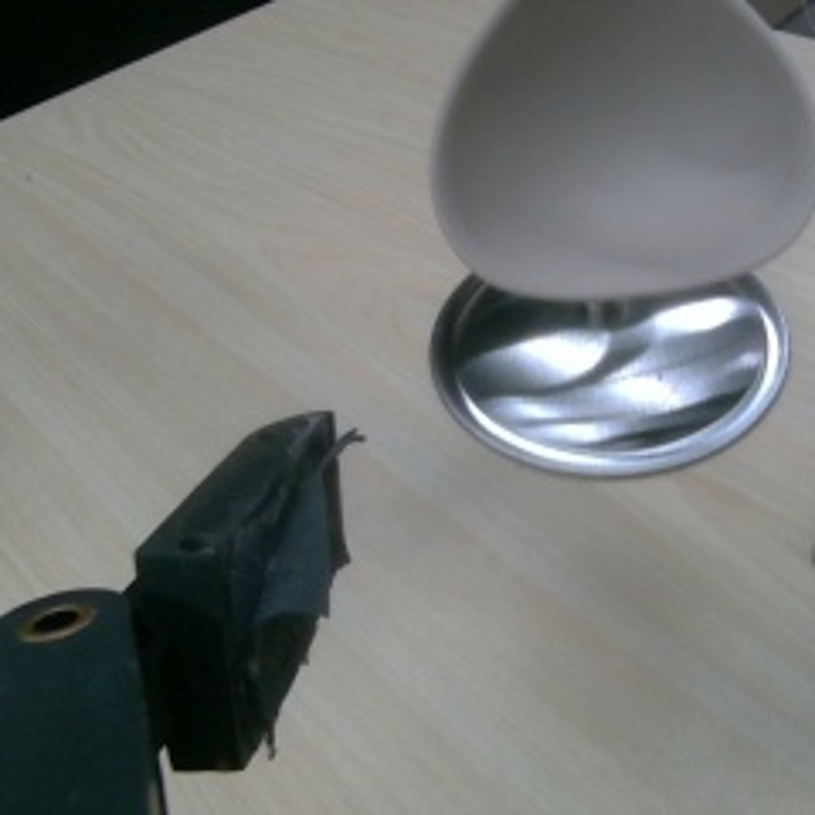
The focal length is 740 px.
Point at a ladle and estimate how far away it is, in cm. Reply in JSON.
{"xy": [626, 144], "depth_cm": 16.8}
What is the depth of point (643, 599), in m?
0.237
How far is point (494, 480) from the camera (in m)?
0.272
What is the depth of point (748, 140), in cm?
16.3
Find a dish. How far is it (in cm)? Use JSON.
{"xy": [609, 365], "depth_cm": 29.6}
